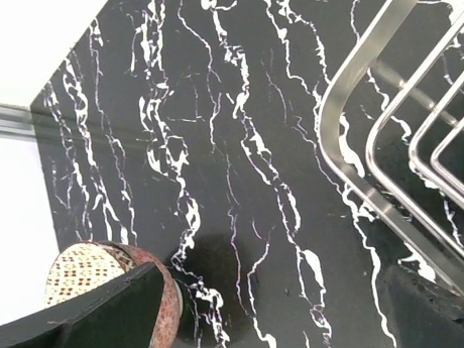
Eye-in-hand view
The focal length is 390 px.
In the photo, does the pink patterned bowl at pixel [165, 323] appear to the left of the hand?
yes
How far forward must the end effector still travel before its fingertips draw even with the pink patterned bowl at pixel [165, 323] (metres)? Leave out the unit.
0.051
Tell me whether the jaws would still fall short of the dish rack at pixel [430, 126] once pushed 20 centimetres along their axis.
no
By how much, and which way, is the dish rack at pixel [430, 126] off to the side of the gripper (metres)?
right by 0.086
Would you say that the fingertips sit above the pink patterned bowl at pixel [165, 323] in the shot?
yes
